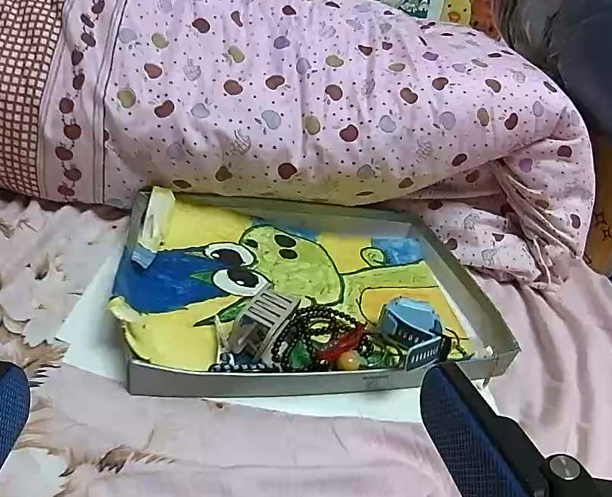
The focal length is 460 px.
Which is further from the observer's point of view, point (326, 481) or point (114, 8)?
point (114, 8)

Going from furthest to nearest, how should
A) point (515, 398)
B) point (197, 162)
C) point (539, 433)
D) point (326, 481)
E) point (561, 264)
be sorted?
point (561, 264), point (197, 162), point (515, 398), point (539, 433), point (326, 481)

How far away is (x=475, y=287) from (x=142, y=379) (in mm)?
354

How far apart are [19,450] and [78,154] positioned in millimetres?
294

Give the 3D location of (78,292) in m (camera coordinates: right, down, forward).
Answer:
(-0.196, 0.040, 0.367)

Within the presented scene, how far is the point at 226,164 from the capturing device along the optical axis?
1.483ft

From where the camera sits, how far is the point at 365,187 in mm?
496

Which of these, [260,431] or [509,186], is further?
[509,186]

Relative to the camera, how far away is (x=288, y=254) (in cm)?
50.0

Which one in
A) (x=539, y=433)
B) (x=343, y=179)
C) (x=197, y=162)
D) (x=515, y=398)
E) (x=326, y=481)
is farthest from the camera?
(x=343, y=179)

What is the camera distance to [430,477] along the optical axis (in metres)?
0.296

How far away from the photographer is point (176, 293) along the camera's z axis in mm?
400

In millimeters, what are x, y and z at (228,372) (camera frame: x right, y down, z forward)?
(-51, 84, 303)

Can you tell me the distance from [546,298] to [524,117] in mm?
228

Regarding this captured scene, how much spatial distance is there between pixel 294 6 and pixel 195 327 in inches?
15.00

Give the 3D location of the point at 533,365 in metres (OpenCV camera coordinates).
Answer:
(0.238, 0.118, 0.424)

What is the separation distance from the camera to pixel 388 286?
0.496 m

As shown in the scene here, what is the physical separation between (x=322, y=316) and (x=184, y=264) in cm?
14.3

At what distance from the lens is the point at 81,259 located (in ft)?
1.335

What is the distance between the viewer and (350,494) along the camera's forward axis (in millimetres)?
274

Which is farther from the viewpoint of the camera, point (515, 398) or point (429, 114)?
point (429, 114)

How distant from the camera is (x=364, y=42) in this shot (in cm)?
50.5

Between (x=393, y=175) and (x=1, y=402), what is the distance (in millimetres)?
446
